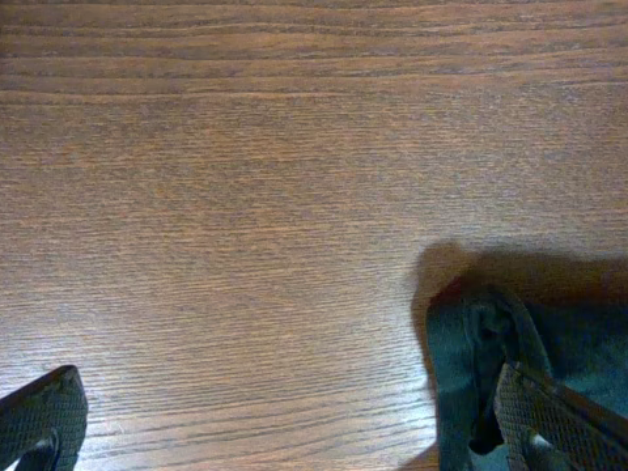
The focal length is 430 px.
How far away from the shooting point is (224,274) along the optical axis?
17.9cm

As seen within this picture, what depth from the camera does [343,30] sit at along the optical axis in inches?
6.38

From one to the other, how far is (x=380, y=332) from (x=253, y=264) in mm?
65

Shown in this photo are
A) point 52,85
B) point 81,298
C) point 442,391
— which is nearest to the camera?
point 52,85

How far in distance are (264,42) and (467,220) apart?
11.1cm

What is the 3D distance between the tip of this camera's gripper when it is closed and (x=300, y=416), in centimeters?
11.6

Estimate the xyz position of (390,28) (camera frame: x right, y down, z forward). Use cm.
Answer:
(2.9, -7.9, 16.4)

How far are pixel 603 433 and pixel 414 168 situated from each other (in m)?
0.126

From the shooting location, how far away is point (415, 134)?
0.572 ft

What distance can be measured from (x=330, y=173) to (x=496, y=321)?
0.302 ft

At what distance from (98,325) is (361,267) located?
11.6 centimetres

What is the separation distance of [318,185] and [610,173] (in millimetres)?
126

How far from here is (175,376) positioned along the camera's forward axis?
7.40 inches

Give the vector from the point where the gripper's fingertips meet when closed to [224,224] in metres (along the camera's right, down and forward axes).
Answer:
(-0.032, -0.039, 0.079)

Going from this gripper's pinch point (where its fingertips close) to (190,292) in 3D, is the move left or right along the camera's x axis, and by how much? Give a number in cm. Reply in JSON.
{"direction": "left", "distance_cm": 4.8}

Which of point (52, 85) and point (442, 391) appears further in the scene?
point (442, 391)

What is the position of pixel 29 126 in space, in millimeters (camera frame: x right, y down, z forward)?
(-110, -42, 157)

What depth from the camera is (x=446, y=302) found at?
19.2cm

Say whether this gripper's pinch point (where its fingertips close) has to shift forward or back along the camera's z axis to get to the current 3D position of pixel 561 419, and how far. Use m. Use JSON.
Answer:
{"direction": "back", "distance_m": 0.020}

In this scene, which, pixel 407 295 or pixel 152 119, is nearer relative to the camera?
pixel 152 119

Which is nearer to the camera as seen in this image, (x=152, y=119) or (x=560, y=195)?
(x=152, y=119)

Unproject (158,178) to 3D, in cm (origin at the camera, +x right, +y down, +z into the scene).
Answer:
(-6.2, -2.3, 16.7)

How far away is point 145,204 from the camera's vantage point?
0.169 metres

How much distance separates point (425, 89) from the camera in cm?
17.1

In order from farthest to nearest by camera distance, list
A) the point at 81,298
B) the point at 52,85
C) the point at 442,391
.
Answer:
1. the point at 442,391
2. the point at 81,298
3. the point at 52,85

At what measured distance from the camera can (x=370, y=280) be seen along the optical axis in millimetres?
187

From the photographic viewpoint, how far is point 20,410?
0.071 meters
